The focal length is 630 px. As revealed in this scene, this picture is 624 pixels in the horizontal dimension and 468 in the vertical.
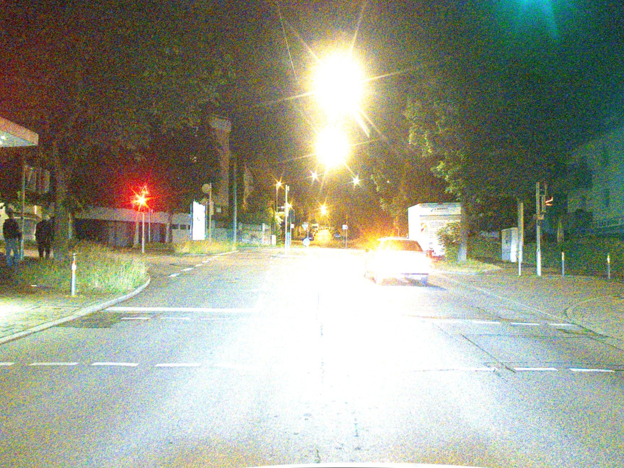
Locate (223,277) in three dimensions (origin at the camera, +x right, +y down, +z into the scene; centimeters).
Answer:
(-301, 141, 2153)

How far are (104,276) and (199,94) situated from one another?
29.2ft

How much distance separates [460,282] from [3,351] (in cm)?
1573

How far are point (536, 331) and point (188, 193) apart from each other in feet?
136

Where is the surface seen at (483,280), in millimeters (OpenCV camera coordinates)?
(5911, 1526, 21462)

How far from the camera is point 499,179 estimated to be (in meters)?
27.0

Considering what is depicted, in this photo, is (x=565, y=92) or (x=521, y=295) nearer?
(x=521, y=295)

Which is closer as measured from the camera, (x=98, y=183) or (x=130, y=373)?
(x=130, y=373)

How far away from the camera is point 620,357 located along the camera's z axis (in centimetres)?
810

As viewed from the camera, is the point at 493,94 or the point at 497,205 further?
the point at 497,205

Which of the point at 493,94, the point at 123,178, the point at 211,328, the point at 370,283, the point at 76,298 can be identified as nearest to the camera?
the point at 211,328

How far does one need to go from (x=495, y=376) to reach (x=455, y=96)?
65.1 ft

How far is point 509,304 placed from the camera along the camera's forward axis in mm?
14517

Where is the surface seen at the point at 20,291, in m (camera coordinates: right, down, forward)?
(-6.78, 1.27, 15.01)

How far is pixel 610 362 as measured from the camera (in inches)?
302

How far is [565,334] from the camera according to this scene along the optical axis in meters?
9.89

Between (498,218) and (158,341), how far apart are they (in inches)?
1860

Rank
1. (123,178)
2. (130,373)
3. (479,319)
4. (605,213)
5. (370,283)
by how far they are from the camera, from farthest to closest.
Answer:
(123,178), (605,213), (370,283), (479,319), (130,373)

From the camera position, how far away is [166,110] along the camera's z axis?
23299mm

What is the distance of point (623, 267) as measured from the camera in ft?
88.5

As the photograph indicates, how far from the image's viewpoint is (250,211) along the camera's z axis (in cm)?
7689

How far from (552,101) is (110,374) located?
76.4ft

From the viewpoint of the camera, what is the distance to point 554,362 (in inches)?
301
